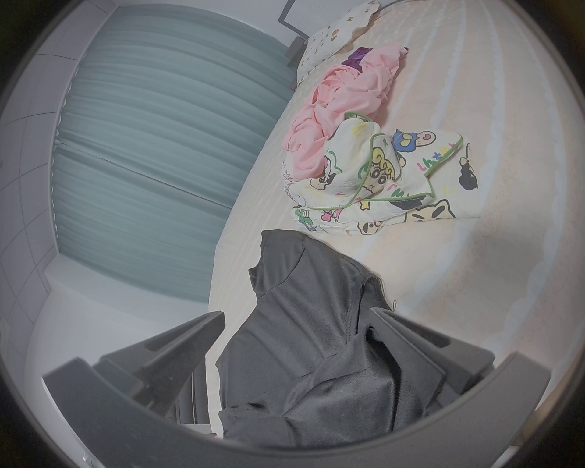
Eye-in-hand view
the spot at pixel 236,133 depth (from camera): 125 cm
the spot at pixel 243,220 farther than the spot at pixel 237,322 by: 32 cm
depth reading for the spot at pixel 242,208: 87 cm
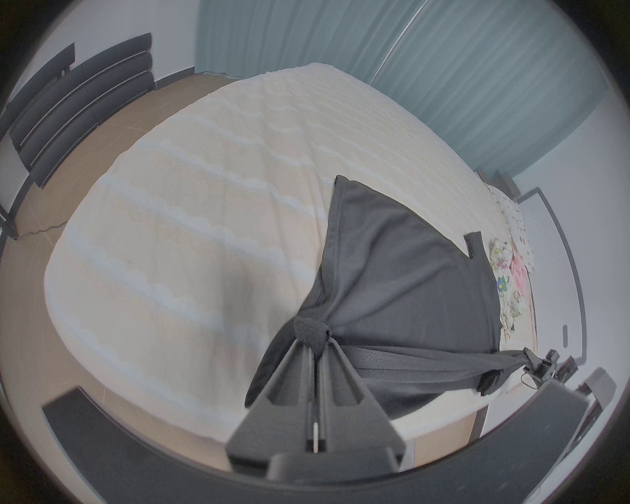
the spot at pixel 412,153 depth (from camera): 44 cm
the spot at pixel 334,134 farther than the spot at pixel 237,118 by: 8 cm
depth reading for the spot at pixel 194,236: 15 cm
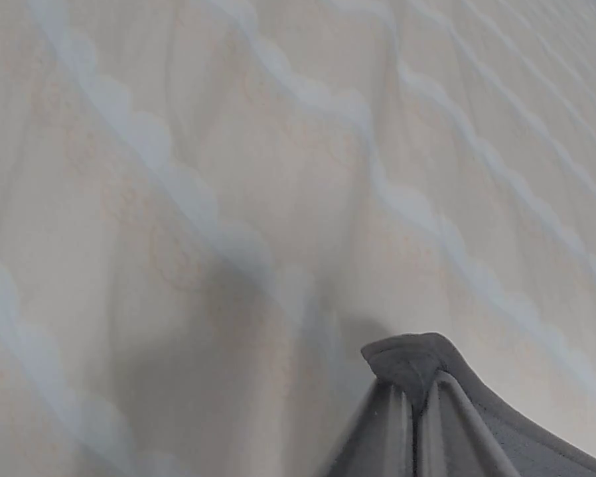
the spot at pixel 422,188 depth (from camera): 16 cm
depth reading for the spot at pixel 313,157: 15 cm
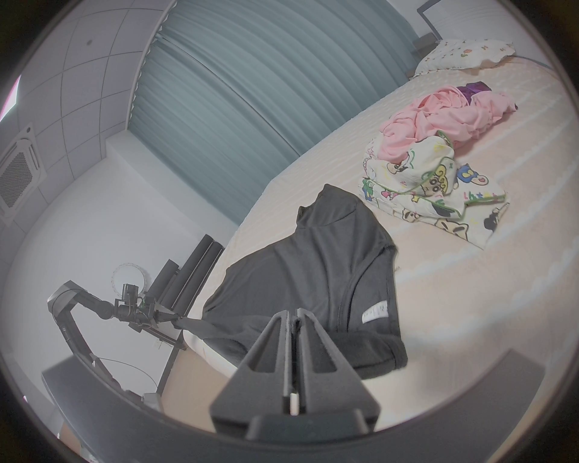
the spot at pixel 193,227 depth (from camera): 214 cm
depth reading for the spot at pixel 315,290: 23 cm
